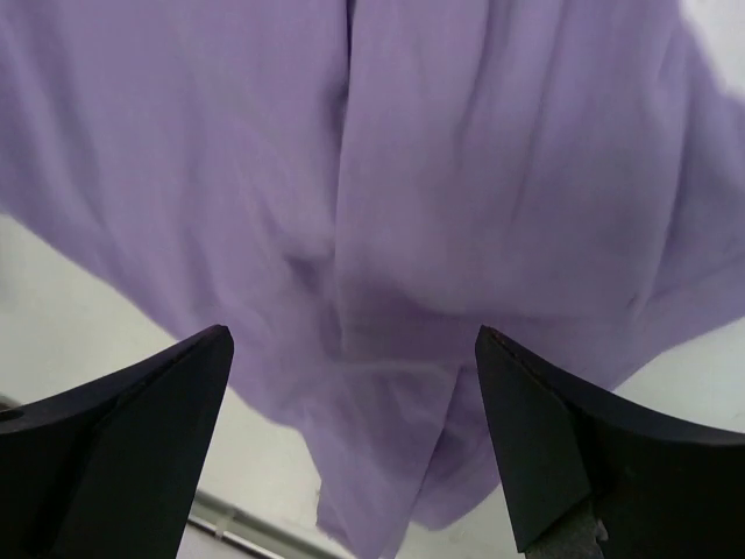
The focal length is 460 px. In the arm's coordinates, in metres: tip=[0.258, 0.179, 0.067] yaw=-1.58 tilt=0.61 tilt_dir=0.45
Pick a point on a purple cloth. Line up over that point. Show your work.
Purple cloth: pixel (357, 186)
Spot straight below the gripper: (396, 283)
Offset right in the picture ≈ -0.017 m
Offset up in the picture ≈ 0.041 m
Picture right, in the arm's axes = (cos(yaw), sin(yaw)) = (cos(-1.58), sin(-1.58)) = (-0.009, -1.000)
Picture up, in the arm's axes = (-sin(yaw), cos(yaw)) = (1.000, -0.009)
Move = offset right × picture right + offset up × picture up = -0.017 × (-0.009, -1.000) + 0.041 × (1.000, -0.009) = (0.041, 0.017) m
Goal = tip + move = (0.258, 0.179) + (0.041, 0.017) = (0.299, 0.196) m
Length of the move = √(0.041² + 0.017²) = 0.044 m
Lined up before the move (within 0.02 m)? 0.044 ≥ 0.02, so no
